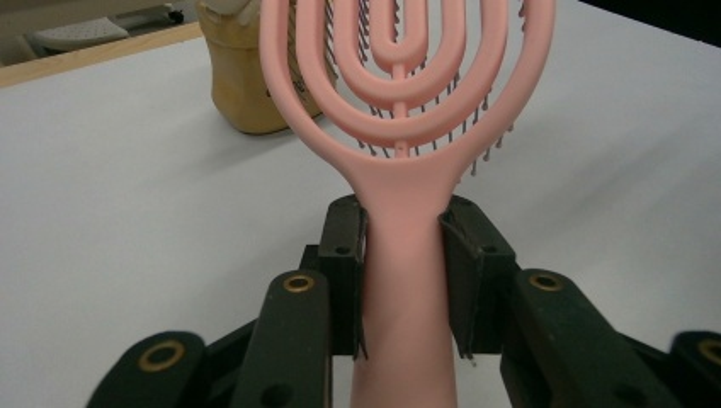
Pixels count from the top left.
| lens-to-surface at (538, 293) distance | 6 centimeters |
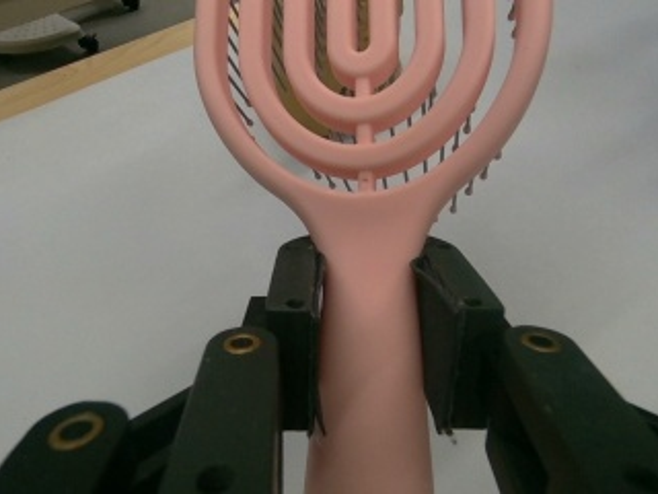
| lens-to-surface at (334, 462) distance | 8 centimeters |
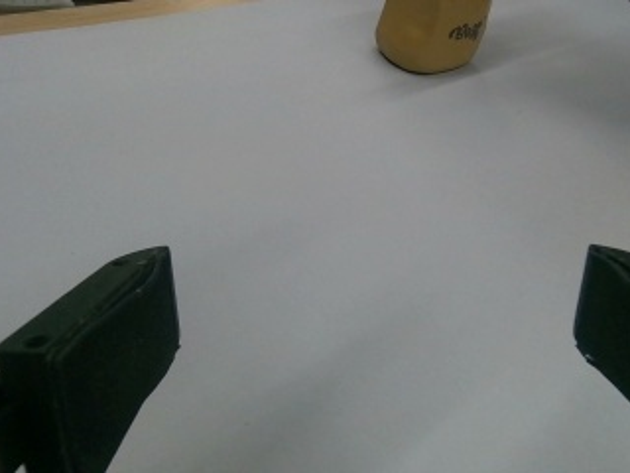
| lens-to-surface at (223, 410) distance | 15 centimeters |
